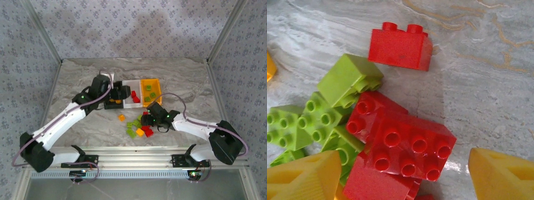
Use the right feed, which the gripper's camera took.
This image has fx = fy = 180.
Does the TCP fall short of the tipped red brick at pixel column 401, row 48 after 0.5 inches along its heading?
yep

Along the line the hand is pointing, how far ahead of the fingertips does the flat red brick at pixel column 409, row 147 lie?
0.008 meters

